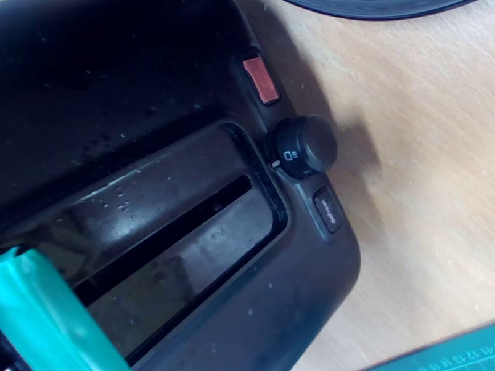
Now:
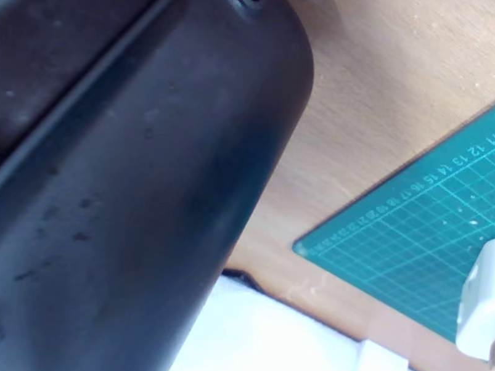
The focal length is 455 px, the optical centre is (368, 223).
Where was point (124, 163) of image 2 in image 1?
[229, 324]
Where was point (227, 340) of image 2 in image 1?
out of view
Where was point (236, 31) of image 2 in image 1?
[315, 250]
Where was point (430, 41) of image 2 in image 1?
[445, 270]
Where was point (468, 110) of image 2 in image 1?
[468, 323]
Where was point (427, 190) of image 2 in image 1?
out of view
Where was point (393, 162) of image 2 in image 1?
[407, 345]
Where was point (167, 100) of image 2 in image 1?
[264, 289]
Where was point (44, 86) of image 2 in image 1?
[204, 275]
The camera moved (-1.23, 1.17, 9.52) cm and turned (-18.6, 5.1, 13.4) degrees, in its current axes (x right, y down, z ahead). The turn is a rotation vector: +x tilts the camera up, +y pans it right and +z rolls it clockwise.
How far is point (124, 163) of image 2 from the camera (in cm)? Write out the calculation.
Match in image 1: (229, 324)
Lens distortion: small
Corrected for the turn = (229, 324) rotated by (18.6, -5.1, -13.4) degrees = (199, 211)
Disparity in x = 199 - 124 = 75 px
Pixels from centre = 199 - 368 = -169 px
Depth = (focal length * move right - pixels from centre * move ahead) / disparity = (455 * (-1.23) - (-169) * 9.52) / 75 = (-559.65 - (-1608.88)) / 75 = 1049.23 / 75 = 14.0 cm
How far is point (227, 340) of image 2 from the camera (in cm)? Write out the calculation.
Match in image 1: out of view, so can't triangulate
Depth by eye ≈ 54.7 cm
